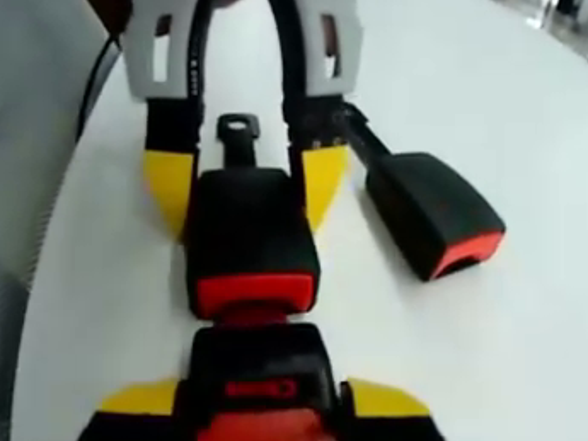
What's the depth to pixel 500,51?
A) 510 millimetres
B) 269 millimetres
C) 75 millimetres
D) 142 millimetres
A
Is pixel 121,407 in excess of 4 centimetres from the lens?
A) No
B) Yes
B
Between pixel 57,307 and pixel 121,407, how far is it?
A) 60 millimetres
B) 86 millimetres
B
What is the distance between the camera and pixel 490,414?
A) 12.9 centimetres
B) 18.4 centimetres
A
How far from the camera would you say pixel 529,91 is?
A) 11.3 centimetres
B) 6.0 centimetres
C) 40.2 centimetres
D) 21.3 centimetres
C
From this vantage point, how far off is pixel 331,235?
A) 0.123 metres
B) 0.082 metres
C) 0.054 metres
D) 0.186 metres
D
